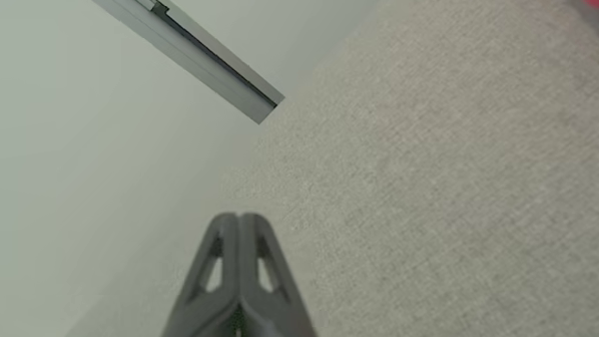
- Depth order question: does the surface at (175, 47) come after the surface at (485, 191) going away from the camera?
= Yes
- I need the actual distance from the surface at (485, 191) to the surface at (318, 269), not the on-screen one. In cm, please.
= 9.5
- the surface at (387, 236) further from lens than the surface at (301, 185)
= No
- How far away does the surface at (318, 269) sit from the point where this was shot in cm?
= 26.5
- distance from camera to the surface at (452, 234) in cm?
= 21.5
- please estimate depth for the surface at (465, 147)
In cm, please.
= 23.8
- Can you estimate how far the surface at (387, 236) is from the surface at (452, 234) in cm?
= 3.5
